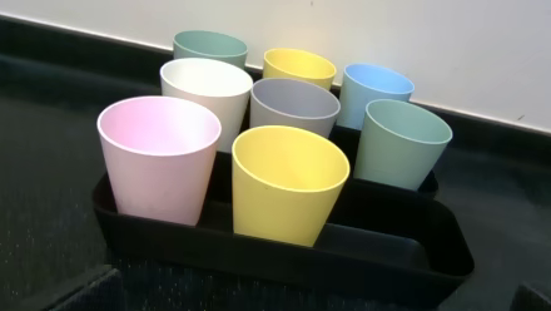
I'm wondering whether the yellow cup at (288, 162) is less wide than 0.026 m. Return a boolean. False
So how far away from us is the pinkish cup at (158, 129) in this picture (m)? I'd estimate 0.281 m.
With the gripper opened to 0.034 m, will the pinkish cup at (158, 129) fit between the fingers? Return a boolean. False
